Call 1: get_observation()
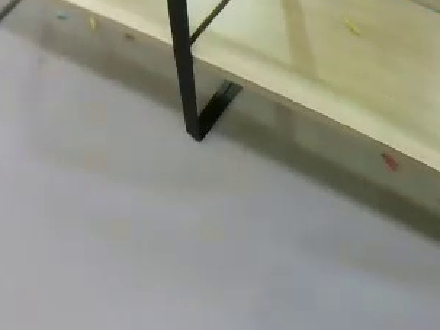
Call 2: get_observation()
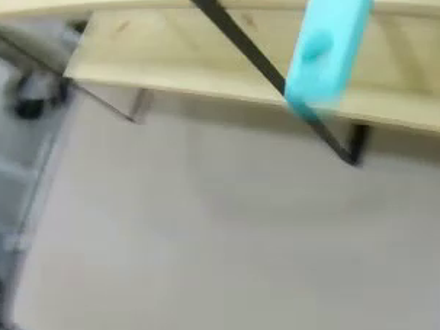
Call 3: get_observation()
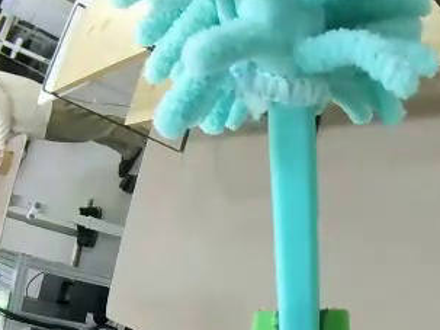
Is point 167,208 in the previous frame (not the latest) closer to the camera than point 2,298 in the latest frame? yes
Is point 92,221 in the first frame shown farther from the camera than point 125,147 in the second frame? no
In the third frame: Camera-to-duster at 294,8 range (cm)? about 9.6 cm
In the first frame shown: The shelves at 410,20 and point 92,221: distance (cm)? about 43.1 cm
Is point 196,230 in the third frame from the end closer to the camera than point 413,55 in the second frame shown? no
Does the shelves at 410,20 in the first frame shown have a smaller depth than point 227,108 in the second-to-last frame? yes
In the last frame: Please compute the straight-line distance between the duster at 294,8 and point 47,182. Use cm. about 454.9 cm
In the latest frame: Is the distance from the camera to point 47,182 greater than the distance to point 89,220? yes
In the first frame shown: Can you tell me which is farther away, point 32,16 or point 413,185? point 32,16
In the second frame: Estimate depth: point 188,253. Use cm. about 75.1 cm
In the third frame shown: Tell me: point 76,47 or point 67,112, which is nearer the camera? point 76,47
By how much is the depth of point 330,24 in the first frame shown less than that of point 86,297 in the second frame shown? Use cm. 30.5 cm
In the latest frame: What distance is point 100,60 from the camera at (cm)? about 88.6 cm
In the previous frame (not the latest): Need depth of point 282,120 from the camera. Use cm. about 73.6 cm
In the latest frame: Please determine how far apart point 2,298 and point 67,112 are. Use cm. about 99.6 cm
